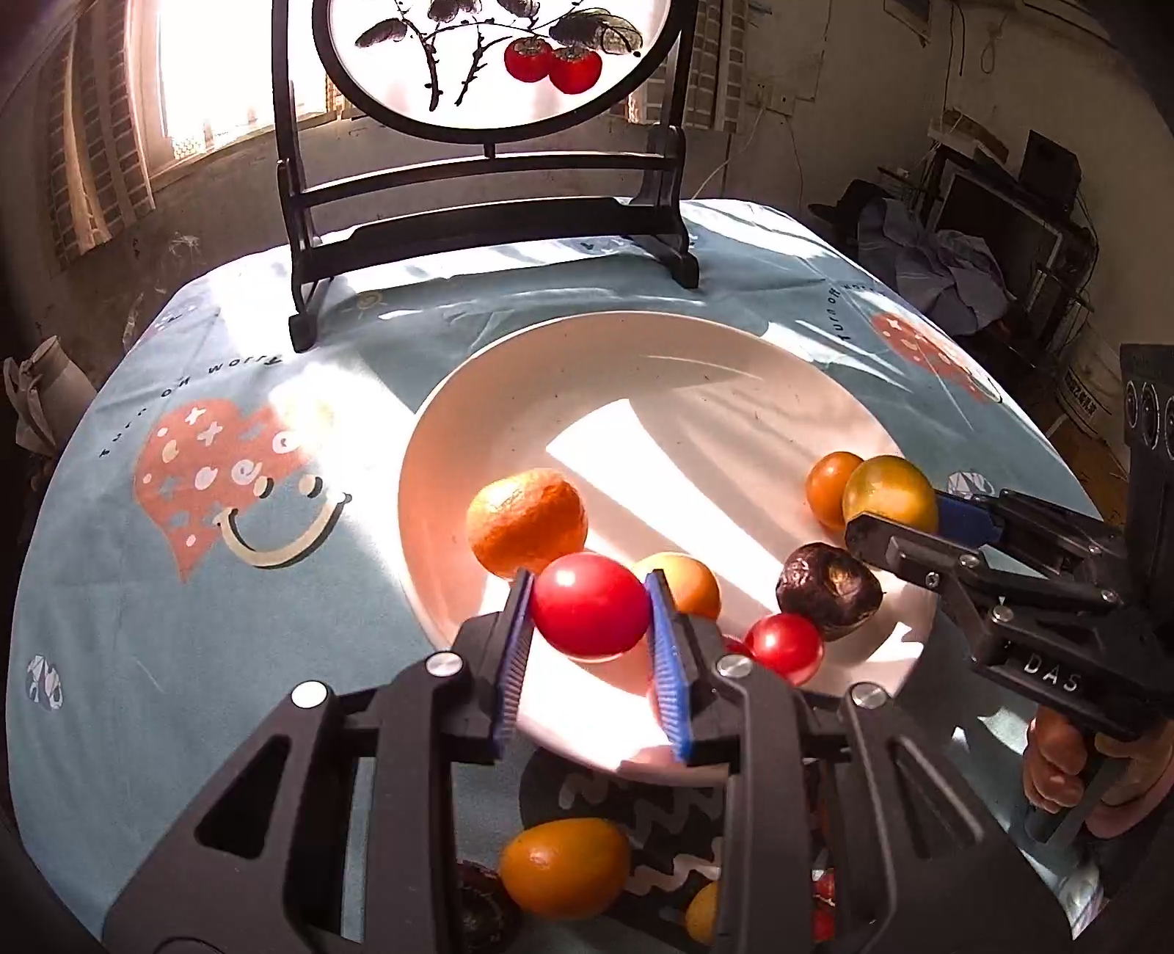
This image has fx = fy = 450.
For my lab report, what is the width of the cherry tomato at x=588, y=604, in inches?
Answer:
roughly 1.2 in
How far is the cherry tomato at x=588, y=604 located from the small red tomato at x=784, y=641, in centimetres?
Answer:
roughly 8.5 cm
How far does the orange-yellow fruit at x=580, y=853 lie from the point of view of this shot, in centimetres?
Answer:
roughly 9.5 cm
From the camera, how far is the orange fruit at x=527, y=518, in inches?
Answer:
roughly 6.0 in
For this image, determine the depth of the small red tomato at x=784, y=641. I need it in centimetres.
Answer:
roughly 14.1 cm
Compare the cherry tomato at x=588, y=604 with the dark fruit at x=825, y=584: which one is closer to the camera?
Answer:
the cherry tomato
